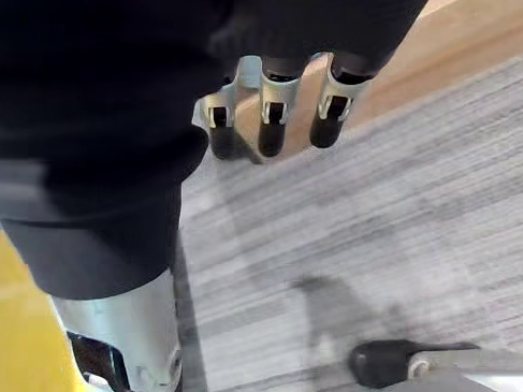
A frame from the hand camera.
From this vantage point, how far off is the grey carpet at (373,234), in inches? 23.5 in or so.
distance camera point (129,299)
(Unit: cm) About 5.8 cm from the camera.
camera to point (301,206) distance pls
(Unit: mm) Around 660 mm.
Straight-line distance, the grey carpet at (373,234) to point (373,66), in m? Around 0.519 m, point to point.
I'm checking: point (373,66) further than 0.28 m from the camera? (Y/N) N
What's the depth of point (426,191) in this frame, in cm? Estimated at 59.1 cm.
